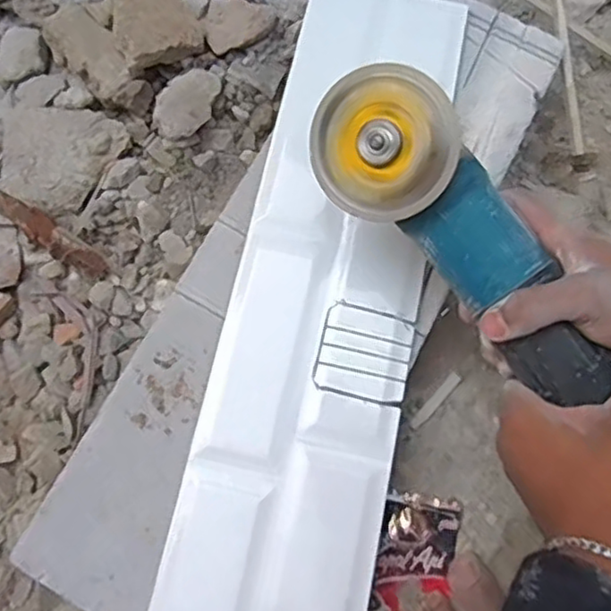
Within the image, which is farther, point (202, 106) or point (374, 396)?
point (202, 106)

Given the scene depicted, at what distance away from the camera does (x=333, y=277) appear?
539 mm

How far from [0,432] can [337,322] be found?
1.060ft

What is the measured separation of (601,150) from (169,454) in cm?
49.7

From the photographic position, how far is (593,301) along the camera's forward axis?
1.261 ft

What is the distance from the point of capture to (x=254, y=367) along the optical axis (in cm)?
53.3

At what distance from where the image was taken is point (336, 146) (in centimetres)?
42.6

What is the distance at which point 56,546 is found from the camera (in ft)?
1.696

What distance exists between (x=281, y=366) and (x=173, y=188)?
0.675 feet

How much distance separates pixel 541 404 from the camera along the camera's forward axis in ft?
1.385

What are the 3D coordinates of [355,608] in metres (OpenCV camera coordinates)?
(0.036, 0.208, 0.512)

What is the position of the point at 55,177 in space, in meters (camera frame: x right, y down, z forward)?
(-0.233, -0.122, 0.612)

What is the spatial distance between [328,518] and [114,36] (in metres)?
0.450

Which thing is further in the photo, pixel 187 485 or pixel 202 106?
pixel 202 106

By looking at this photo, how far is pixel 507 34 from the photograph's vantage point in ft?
1.927

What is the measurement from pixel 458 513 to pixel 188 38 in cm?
47.6

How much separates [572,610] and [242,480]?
0.241 m

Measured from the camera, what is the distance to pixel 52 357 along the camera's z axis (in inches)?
24.06

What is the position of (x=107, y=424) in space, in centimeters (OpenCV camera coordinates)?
(-15.1, 8.6, 53.2)

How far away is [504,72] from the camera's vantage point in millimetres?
582
